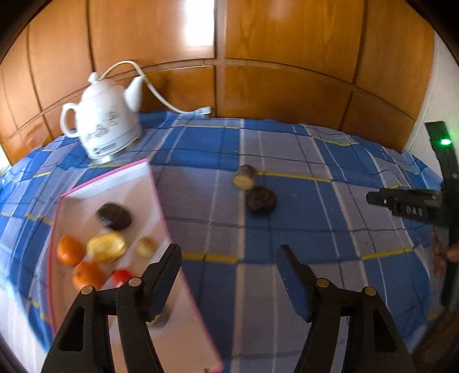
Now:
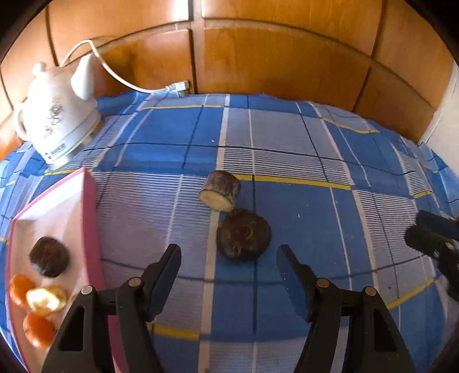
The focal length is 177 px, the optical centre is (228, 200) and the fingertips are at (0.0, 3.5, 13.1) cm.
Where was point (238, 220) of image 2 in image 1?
[258, 190]
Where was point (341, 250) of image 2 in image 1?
[324, 216]
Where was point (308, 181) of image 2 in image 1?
[299, 176]
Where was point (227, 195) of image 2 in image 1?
[251, 177]
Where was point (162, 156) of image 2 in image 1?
[202, 158]
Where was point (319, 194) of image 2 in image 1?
[307, 184]
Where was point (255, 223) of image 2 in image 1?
[268, 192]
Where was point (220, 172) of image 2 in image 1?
[245, 166]
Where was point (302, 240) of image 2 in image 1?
[297, 209]
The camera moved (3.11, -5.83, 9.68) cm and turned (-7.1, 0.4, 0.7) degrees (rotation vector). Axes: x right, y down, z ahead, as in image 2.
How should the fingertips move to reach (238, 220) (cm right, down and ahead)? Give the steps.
In image 1: (258, 190)
Lens distortion: small
With the camera's turn undone = (258, 190) rotated by (7.1, -0.4, -0.7) degrees = (257, 167)
Disparity in y = 167 - 220 = -53 px
Pixels from centre = 167 - 200 = -33 px
Depth = (focal length * move down - pixels from centre * move ahead) / disparity = (177 * (-5.83) - (-33) * 9.68) / (-53) = (-1031.91 - (-319.44)) / (-53) = -712.47 / (-53) = 13.4 cm
Right of the camera = (x - centre x) * depth / focal length = (238 - 228) * 13.4 / 177 = 0.8 cm
Down from the camera = (y - centre y) * depth / focal length = (220 - 200) * 13.4 / 177 = 1.5 cm
From the fingertips = (right, down, depth) - fingertips = (0.8, 1.5, 13.4) - (0.0, 3.5, 13.1) = (0.8, -2.0, 0.3) cm
If I closed now, would that point be between the fingertips? maybe
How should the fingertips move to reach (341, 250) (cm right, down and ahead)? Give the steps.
In image 1: (324, 216)
Lens distortion: too large to triangulate
Depth by eye: about 14.6 cm
Right of the camera: about 11.3 cm
Down from the camera: about 5.0 cm
From the fingertips = (right, down, depth) - fingertips = (11.3, 5.0, 14.6) - (0.0, 3.5, 13.1) = (11.3, 1.5, 1.5) cm
If I closed now, would that point be between the fingertips? no
